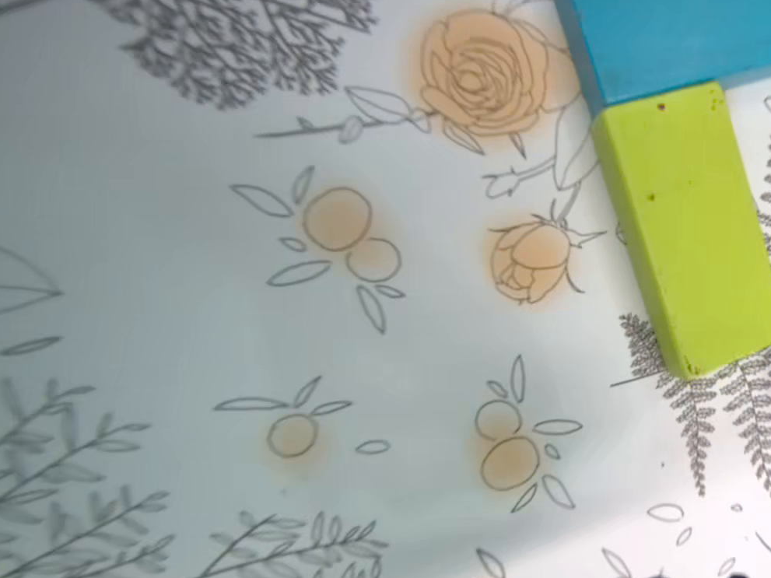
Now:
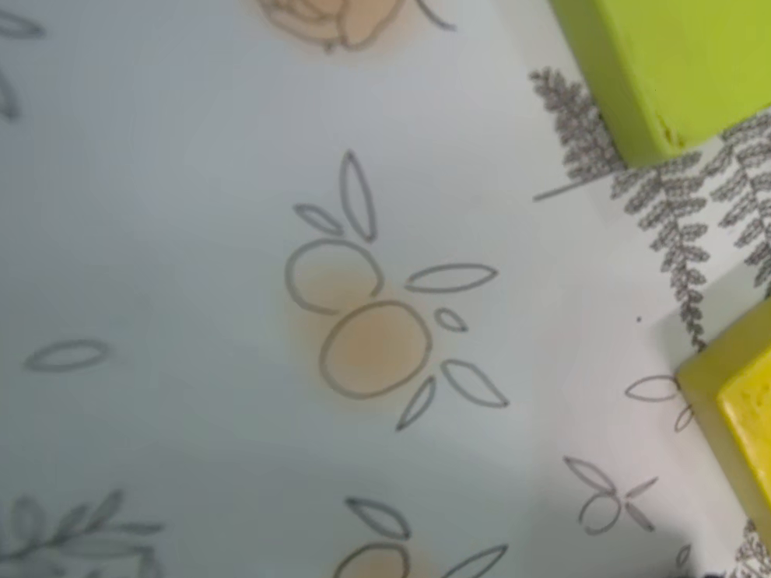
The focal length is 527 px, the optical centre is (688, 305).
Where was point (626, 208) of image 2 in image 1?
[664, 395]
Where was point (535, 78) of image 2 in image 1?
[622, 318]
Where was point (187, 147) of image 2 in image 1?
[447, 349]
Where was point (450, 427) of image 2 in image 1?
[540, 516]
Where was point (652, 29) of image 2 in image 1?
[688, 311]
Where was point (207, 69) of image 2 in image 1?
[464, 312]
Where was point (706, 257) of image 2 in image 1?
[712, 430]
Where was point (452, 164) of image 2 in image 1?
[569, 363]
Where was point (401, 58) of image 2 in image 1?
[553, 307]
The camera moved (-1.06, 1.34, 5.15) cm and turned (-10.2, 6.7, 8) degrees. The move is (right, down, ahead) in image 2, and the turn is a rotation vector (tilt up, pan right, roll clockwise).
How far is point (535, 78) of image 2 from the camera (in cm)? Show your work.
Same point in image 1: (622, 318)
Lens distortion: small, but non-square pixels can throw off triangulation
Depth ≈ 7.4 cm
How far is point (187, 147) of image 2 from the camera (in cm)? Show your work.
Same point in image 1: (447, 349)
Lens distortion: small, but non-square pixels can throw off triangulation
Depth ≈ 5.8 cm
